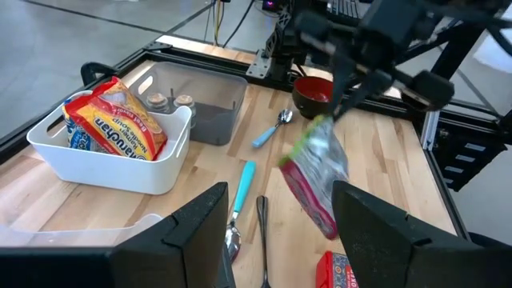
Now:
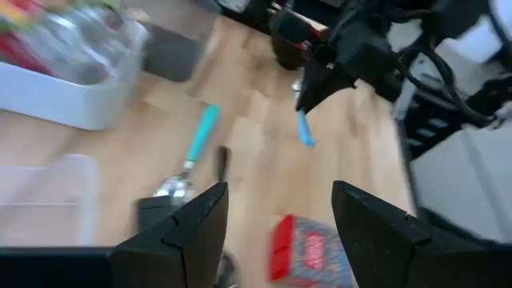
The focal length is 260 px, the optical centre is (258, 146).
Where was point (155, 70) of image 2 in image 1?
[200, 139]
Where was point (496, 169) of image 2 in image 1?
out of view
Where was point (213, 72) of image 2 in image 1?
[247, 132]
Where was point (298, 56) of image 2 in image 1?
[317, 106]
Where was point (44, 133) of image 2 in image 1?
[123, 200]
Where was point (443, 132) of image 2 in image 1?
[484, 154]
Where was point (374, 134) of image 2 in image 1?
[404, 167]
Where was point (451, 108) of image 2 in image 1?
[486, 130]
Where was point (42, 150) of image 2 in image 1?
[123, 214]
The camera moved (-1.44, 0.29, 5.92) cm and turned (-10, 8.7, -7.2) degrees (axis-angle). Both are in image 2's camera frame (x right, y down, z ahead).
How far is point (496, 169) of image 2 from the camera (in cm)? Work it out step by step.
In image 1: out of view, so can't triangulate
Depth by eye ≈ 224.1 cm
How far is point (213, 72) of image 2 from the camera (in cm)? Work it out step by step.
In image 1: (247, 132)
Lens distortion: small
With the camera's turn undone = (247, 132) rotated by (10, -8.7, 7.2) degrees = (211, 81)
Disparity in y = 81 - 72 = 9 px, too small to triangulate
Depth by eye ≈ 45.5 cm
